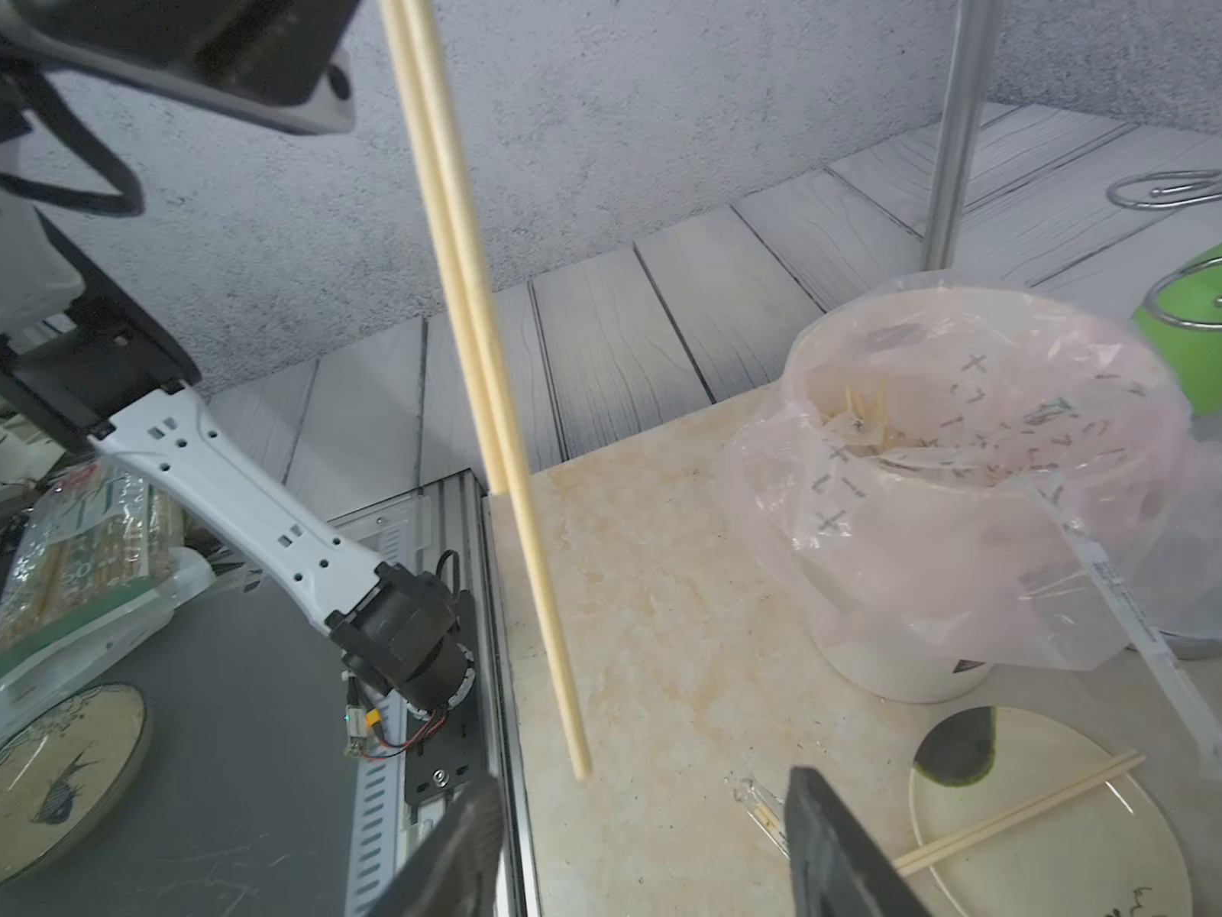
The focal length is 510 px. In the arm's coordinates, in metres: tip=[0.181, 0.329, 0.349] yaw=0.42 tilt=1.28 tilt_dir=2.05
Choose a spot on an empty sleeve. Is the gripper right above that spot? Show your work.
Empty sleeve: pixel (1139, 634)
Where the gripper would land: below the picture
Offset right in the picture ≈ 0.165 m
Offset up in the picture ≈ 0.071 m
Picture right, in the arm's axes = (cos(yaw), sin(yaw)) = (cos(0.42), sin(0.42)) = (0.913, 0.408)
Picture up, in the arm's axes = (-sin(yaw), cos(yaw)) = (-0.408, 0.913)
Move = offset right × picture right + offset up × picture up = 0.165 × (0.913, 0.408) + 0.071 × (-0.408, 0.913) = (0.122, 0.132) m
Goal = tip + move = (0.181, 0.329) + (0.122, 0.132) = (0.303, 0.461) m
Length of the move = √(0.122² + 0.132²) = 0.180 m
Lined up (within 0.02 m)? 0.180 ≥ 0.02, so no
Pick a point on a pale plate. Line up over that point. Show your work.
Pale plate: pixel (1073, 857)
Where the gripper would land: below the picture
Offset right in the picture ≈ 0.213 m
Offset up in the picture ≈ 0.054 m
Picture right, in the arm's axes = (cos(yaw), sin(yaw)) = (cos(0.42), sin(0.42)) = (0.913, 0.408)
Picture up, in the arm's axes = (-sin(yaw), cos(yaw)) = (-0.408, 0.913)
Move = offset right × picture right + offset up × picture up = 0.213 × (0.913, 0.408) + 0.054 × (-0.408, 0.913) = (0.172, 0.136) m
Goal = tip + move = (0.181, 0.329) + (0.172, 0.136) = (0.353, 0.465) m
Length of the move = √(0.172² + 0.136²) = 0.219 m
Already lined up (within 0.02 m)? 0.219 ≥ 0.02, so no
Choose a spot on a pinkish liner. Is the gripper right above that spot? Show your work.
Pinkish liner: pixel (955, 477)
Where the gripper would land: below the picture
Offset right in the picture ≈ 0.133 m
Offset up in the picture ≈ 0.153 m
Picture right, in the arm's axes = (cos(yaw), sin(yaw)) = (cos(0.42), sin(0.42)) = (0.913, 0.408)
Picture up, in the arm's axes = (-sin(yaw), cos(yaw)) = (-0.408, 0.913)
Move = offset right × picture right + offset up × picture up = 0.133 × (0.913, 0.408) + 0.153 × (-0.408, 0.913) = (0.059, 0.194) m
Goal = tip + move = (0.181, 0.329) + (0.059, 0.194) = (0.240, 0.523) m
Length of the move = √(0.059² + 0.194²) = 0.203 m
Lined up (within 0.02 m)? 0.203 ≥ 0.02, so no
